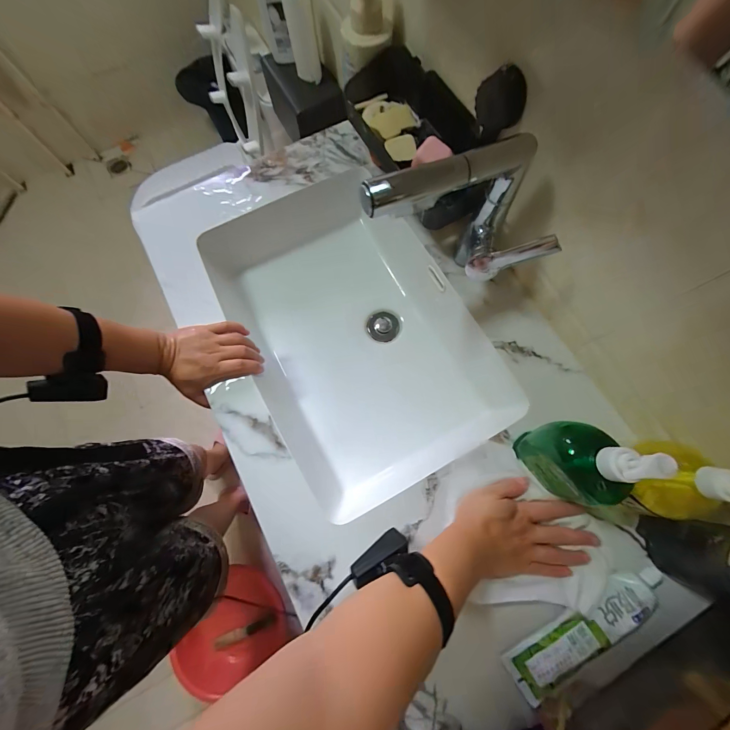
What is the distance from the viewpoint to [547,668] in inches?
13.99

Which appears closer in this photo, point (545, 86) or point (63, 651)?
point (63, 651)

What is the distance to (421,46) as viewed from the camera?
630 millimetres

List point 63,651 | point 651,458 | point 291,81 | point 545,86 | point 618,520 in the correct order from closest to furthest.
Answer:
point 651,458 → point 63,651 → point 545,86 → point 618,520 → point 291,81

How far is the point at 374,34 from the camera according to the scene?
45.6 cm

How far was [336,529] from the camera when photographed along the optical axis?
0.41 meters

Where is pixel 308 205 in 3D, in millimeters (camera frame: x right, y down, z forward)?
(-101, -287, 569)

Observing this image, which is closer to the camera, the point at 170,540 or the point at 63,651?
the point at 63,651

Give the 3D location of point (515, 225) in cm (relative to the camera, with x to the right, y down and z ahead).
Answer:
(21.6, -19.9, 45.5)

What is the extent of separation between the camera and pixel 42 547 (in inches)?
11.38

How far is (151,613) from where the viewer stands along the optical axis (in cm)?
41.0

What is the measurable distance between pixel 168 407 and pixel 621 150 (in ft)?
5.02

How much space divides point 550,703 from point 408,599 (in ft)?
0.87

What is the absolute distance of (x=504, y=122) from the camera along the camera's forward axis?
0.38 meters

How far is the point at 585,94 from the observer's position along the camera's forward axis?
1.266 ft

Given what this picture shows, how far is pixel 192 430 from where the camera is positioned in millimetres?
1363

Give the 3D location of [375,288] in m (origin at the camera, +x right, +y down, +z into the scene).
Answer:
(0.021, -0.149, 0.621)

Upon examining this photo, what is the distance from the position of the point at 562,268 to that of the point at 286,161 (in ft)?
1.59

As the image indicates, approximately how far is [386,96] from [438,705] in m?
0.82

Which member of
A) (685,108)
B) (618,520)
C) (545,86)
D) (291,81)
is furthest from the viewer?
(291,81)

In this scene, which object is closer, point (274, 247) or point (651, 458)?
point (651, 458)

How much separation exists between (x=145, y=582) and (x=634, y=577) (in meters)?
0.59

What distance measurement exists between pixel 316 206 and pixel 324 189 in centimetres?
3.1
